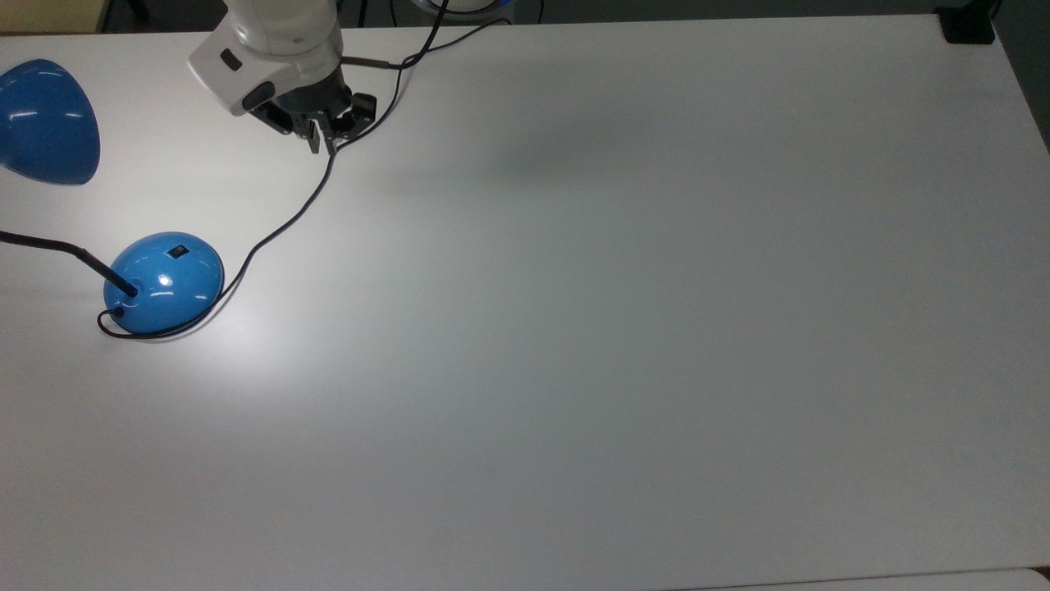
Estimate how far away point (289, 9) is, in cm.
54.9
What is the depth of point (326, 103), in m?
0.692
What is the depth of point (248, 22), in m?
0.569
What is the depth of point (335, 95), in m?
0.695
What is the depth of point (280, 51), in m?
0.591
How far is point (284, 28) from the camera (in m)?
0.572
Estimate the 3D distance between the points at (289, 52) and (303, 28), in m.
0.026
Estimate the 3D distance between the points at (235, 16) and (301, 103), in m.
0.111
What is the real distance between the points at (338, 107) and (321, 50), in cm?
11.8
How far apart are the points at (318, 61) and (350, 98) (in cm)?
10.8
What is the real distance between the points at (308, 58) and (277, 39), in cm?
3.3
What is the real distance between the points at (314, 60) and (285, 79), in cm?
2.9
